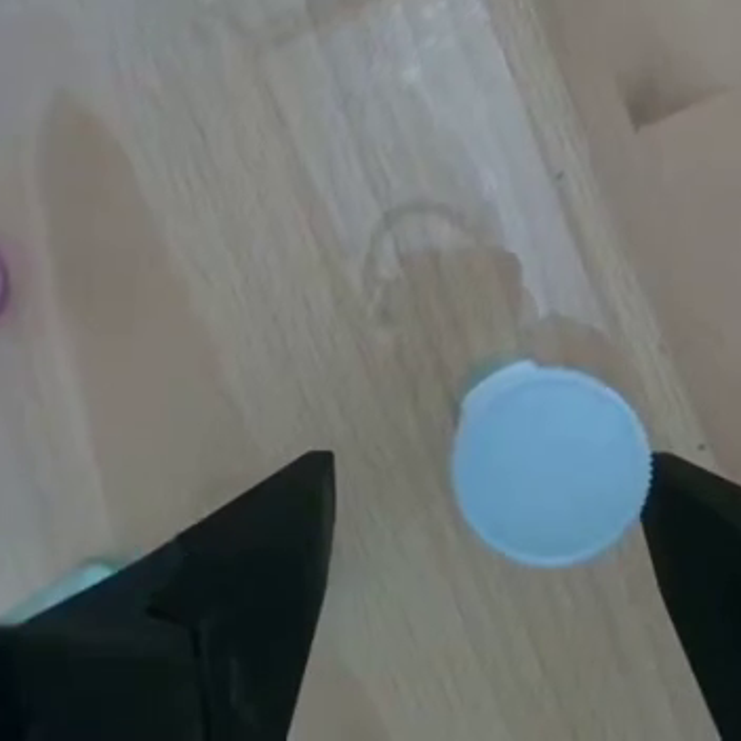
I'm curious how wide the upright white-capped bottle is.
Close to 1.0 inches.
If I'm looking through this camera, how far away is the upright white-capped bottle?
The camera is 3.4 inches from the upright white-capped bottle.
